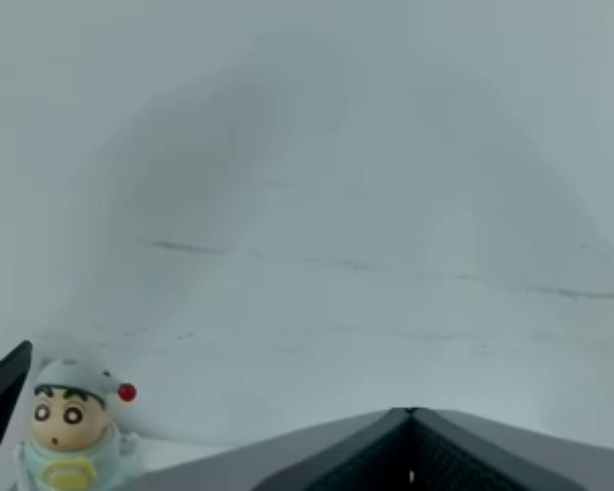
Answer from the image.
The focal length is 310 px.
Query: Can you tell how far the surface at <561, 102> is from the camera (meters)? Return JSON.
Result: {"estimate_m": 0.473}
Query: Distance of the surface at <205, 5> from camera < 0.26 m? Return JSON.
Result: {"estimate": false}
